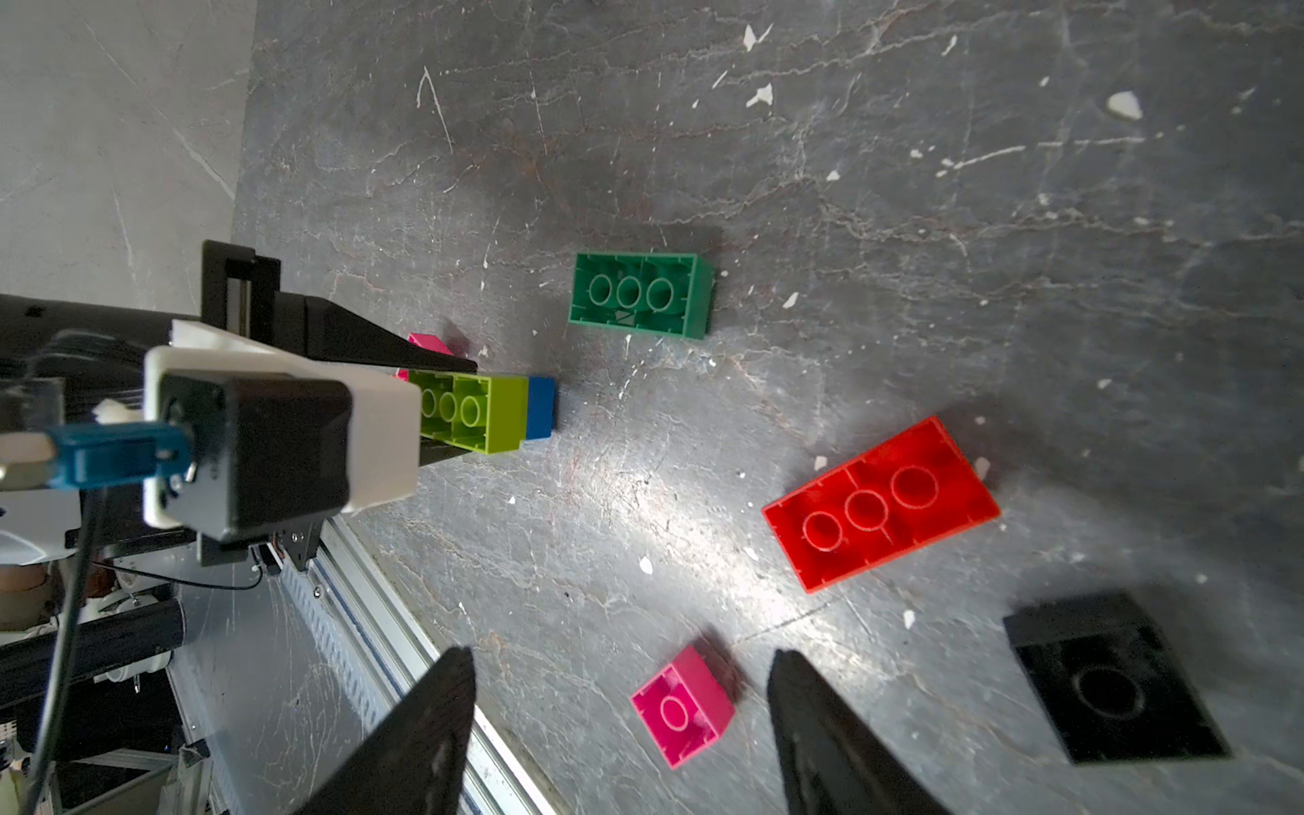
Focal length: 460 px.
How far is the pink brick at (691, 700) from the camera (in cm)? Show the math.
True span ≈ 3.8 cm
Edges: (648, 730), (717, 683)
Span in pixels = √((717 - 648)² + (730 - 683)²) = 83 px
Depth = focal length × true span / span in pixels = 460 × 3.8 / 83 = 21.1 cm
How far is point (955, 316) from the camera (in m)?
0.159
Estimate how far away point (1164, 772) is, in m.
0.137
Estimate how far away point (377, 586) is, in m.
0.382
